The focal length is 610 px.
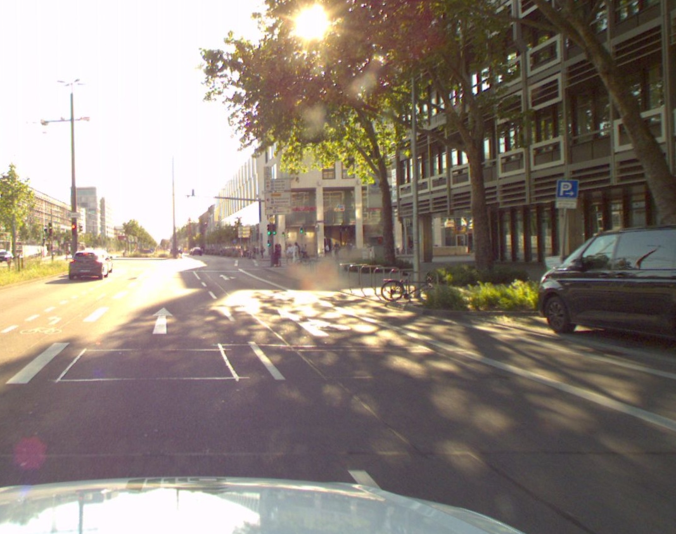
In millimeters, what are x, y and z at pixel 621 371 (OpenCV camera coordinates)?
(3371, 1295, 9198)

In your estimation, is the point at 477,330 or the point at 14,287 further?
the point at 14,287

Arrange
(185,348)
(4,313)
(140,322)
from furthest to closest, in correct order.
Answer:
(4,313) → (140,322) → (185,348)

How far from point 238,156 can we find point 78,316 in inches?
512

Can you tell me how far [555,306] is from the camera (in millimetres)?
13196

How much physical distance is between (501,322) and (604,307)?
310 centimetres

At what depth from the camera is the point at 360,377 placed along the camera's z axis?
7770mm

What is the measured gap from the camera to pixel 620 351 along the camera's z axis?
11.2 meters

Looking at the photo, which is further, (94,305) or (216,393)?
(94,305)

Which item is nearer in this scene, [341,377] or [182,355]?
[341,377]

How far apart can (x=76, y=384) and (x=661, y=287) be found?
333 inches

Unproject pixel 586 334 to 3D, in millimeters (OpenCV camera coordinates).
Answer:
(4147, 1170, 12726)

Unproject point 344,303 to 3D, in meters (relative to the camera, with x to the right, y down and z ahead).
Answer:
(-0.03, 1.03, 18.70)

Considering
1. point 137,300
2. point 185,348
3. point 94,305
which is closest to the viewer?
point 185,348

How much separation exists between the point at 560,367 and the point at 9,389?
707 cm

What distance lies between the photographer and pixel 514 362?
31.0 feet

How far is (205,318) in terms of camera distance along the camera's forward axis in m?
13.6

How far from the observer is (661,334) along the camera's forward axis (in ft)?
35.3

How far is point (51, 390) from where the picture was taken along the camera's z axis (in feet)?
20.4

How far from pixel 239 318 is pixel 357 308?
178 inches

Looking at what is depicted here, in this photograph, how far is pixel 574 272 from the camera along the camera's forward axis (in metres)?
12.5

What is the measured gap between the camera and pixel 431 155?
39.2 m

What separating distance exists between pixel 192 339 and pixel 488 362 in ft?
14.5
